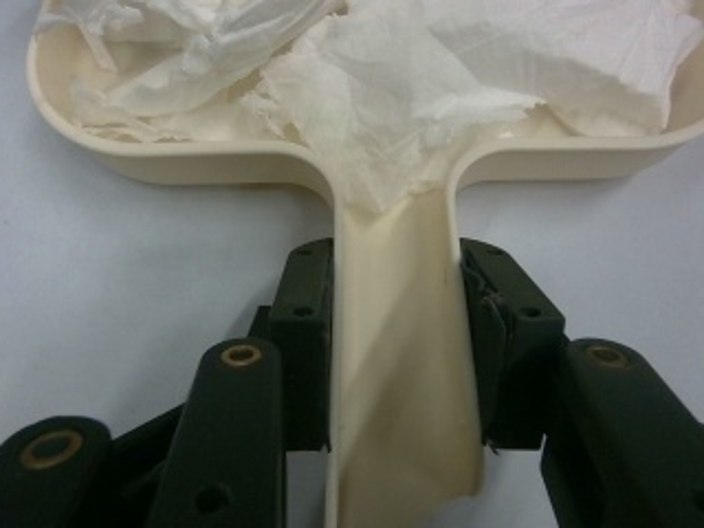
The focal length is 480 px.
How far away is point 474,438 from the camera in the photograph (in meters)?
0.083

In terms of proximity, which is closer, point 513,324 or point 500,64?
point 513,324

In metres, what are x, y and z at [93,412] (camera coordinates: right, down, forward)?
(-0.060, 0.035, 0.110)

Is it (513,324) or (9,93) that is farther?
(9,93)

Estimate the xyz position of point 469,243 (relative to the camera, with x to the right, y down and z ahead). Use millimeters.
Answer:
(24, -4, 97)

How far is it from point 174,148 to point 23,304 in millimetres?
61

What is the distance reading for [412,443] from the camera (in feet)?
0.285

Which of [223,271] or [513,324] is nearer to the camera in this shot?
[513,324]

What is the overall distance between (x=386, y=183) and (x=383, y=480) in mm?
61

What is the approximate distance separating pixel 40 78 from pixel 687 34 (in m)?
0.151

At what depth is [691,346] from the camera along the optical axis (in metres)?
0.118

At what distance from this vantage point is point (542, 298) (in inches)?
2.95

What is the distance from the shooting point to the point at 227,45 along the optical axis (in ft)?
0.356

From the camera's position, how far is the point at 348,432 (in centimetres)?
8.9

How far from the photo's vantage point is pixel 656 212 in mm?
129

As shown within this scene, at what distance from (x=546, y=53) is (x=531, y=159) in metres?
0.025

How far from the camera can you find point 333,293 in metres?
0.086

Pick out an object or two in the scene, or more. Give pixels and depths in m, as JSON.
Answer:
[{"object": "tissue", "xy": [401, 78], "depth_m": 0.110}]
